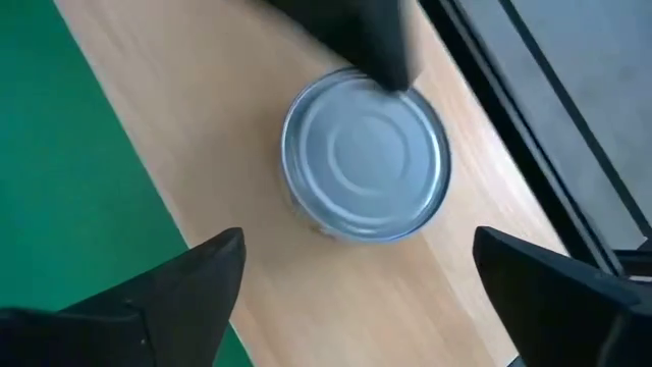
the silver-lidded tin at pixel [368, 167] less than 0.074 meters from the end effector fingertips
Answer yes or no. Yes
